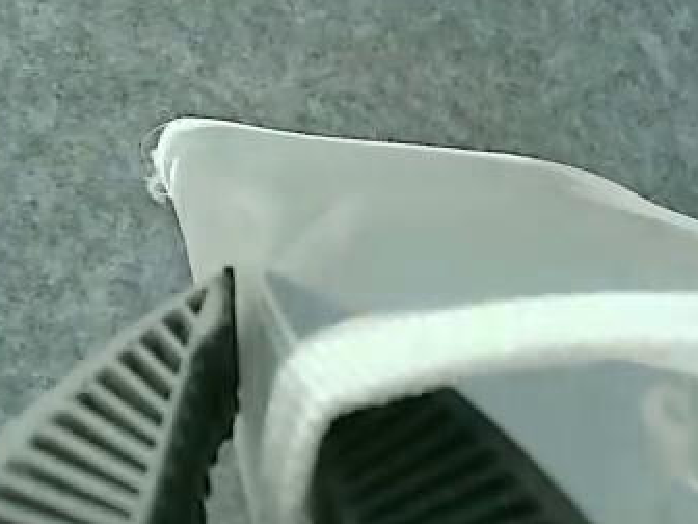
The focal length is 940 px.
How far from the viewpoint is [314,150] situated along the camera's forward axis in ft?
1.003

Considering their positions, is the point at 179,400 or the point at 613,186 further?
the point at 613,186

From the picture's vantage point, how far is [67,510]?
0.096 m

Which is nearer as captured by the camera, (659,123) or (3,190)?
(3,190)

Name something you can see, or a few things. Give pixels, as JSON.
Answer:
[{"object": "pouch", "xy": [505, 225]}]

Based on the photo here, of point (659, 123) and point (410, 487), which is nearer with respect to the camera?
point (410, 487)

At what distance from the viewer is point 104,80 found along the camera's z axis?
0.955ft

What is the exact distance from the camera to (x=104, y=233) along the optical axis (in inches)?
11.12

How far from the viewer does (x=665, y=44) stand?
37.7cm

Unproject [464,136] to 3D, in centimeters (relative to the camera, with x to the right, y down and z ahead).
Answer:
(4.1, -4.5, 33.5)

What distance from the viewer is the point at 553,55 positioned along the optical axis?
1.170ft

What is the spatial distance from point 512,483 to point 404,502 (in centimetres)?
1.2

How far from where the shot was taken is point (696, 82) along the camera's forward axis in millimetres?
379

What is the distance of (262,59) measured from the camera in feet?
1.023

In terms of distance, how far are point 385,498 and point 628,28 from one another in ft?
1.026

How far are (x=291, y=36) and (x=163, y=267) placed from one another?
9.3 cm

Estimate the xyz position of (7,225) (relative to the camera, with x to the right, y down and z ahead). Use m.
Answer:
(-0.100, -0.011, 0.274)
